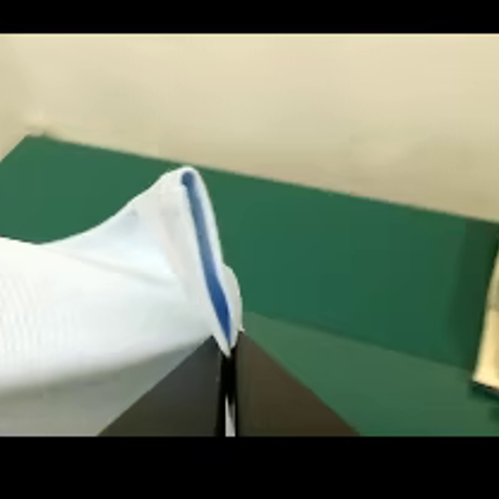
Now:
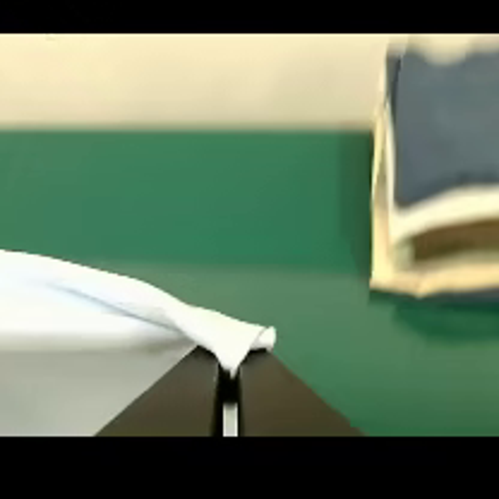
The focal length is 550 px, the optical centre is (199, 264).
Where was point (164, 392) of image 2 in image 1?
on the gripper
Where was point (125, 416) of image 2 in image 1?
on the gripper
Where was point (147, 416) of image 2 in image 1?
on the gripper
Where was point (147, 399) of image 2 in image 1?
on the gripper
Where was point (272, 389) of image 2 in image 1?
on the gripper
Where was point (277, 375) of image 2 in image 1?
on the gripper
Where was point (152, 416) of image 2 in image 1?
on the gripper
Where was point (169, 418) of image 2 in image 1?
on the gripper
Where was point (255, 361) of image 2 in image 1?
on the gripper
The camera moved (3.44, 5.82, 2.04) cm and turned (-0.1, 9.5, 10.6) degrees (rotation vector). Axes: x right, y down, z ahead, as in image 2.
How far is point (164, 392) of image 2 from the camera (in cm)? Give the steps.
Match in image 1: it moves with the camera, so can't triangulate
Depth by eye ≈ 12.3 cm
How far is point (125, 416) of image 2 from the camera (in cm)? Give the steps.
Match in image 1: it moves with the camera, so can't triangulate
Depth by eye ≈ 11.2 cm
